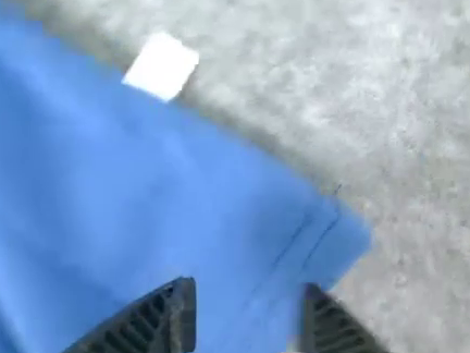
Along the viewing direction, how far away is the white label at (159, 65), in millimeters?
It's 141mm away.
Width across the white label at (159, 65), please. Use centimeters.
About 1.6cm.
